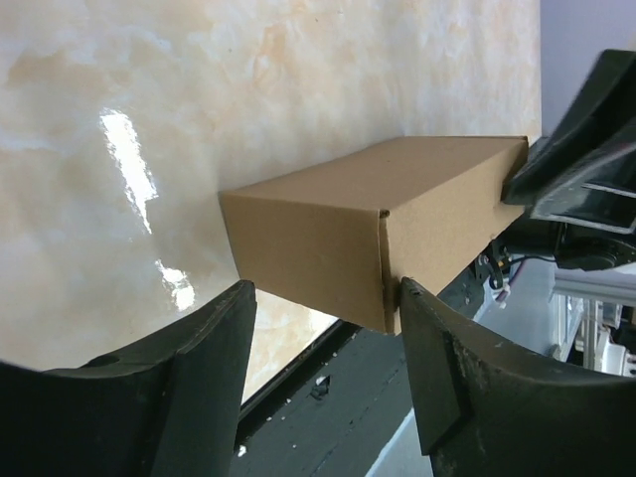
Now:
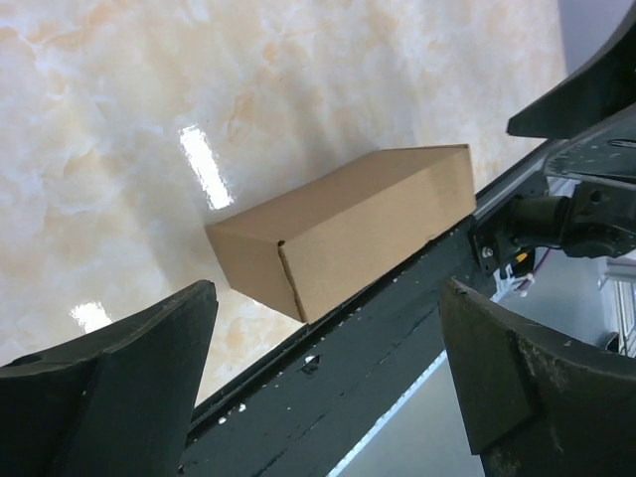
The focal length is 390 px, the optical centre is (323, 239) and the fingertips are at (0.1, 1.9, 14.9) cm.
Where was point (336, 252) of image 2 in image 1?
[429, 237]
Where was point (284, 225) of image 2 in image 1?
[364, 194]
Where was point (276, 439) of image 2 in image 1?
out of view
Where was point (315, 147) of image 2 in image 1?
[344, 117]
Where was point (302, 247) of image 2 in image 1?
[403, 224]
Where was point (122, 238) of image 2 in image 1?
[100, 199]
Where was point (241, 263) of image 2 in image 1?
[279, 248]
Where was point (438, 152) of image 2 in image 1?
[495, 142]
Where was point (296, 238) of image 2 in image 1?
[400, 209]
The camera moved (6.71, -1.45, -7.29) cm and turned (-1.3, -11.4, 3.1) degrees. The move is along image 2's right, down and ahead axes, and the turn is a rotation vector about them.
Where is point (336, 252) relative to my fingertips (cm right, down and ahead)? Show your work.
Same point in image 1: (429, 237)
Lens distortion: small
With the camera's turn undone = (429, 237) rotated by (1.3, 11.4, -3.1) degrees = (518, 219)
Parallax in x = 518 - 336 = 182 px
Pixels from centre = 518 - 323 = 195 px
Depth = (focal length * move right - pixels from centre * move ahead) / parallax = (390 * 6.71 - 195 * (-7.29)) / 182 = (2616.9 - (-1421.55)) / 182 = 4038.45 / 182 = 22.2 cm
Right of the camera = (x - centre x) * depth / focal length = (336 - 323) * 22.2 / 390 = 0.7 cm
Down from the camera = (y - centre y) * depth / focal length = (252 - 239) * 22.2 / 390 = 0.7 cm
From the fingertips = (right, down, depth) - fingertips = (0.7, 0.7, 22.2) - (0.1, 1.9, 14.9) = (0.6, -1.2, 7.3) cm
Between the fingers? no
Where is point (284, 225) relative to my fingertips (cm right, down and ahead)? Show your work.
Same point in image 1: (364, 194)
Lens distortion: small
With the camera's turn undone = (364, 194) rotated by (1.3, 11.4, -3.1) degrees = (443, 179)
Parallax in x = 443 - 284 = 159 px
Pixels from centre = 443 - 323 = 120 px
Depth = (focal length * move right - pixels from centre * move ahead) / parallax = (390 * 6.71 - 120 * (-7.29)) / 159 = (2616.9 - (-874.8)) / 159 = 3491.7 / 159 = 22.0 cm
Right of the camera = (x - centre x) * depth / focal length = (284 - 323) * 22.0 / 390 = -2.2 cm
Down from the camera = (y - centre y) * depth / focal length = (225 - 239) * 22.0 / 390 = -0.8 cm
From the fingertips = (right, down, depth) - fingertips = (-2.2, -0.8, 22.0) - (0.1, 1.9, 14.9) = (-2.3, -2.7, 7.1) cm
Between the fingers? no
